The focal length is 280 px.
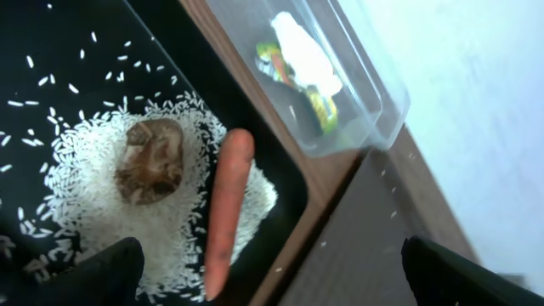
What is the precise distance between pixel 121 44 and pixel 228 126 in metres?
0.105

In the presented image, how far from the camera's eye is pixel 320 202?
1.067ft

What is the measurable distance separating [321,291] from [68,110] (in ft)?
0.902

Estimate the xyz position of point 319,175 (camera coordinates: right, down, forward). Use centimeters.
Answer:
(5.4, 2.7, 33.5)

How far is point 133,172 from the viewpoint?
0.584ft

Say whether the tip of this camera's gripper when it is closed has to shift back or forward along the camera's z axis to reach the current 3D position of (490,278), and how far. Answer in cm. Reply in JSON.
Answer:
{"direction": "back", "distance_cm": 2.7}

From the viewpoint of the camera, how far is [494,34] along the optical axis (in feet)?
1.419

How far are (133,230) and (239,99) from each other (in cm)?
12.9

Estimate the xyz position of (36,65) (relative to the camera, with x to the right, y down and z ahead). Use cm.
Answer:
(-14.9, -5.5, 17.1)

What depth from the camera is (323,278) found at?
29.4cm

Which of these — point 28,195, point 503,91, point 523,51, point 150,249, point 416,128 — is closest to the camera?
point 28,195

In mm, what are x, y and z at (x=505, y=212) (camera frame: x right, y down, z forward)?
(490, 124, 579)

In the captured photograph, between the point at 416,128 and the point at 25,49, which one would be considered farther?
the point at 416,128

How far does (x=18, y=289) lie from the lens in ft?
0.463

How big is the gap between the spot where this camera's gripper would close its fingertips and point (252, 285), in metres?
0.122

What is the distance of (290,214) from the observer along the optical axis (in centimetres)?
24.9

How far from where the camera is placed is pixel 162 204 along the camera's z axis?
197 mm

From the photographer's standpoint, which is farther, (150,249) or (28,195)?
(150,249)

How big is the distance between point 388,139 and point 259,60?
0.153 metres

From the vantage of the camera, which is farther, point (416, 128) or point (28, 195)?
point (416, 128)

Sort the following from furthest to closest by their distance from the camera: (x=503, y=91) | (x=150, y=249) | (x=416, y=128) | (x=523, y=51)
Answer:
(x=416, y=128) > (x=503, y=91) > (x=523, y=51) > (x=150, y=249)

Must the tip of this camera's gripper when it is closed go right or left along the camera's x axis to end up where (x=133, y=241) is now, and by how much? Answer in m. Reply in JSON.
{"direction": "left", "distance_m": 0.046}

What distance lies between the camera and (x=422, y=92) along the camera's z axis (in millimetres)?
531

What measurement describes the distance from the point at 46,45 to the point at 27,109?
0.151 ft

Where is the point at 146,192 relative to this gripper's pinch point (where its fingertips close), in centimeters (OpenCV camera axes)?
(-8.1, -0.9, 8.2)

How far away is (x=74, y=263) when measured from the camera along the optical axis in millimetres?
160

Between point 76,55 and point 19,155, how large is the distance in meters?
0.077
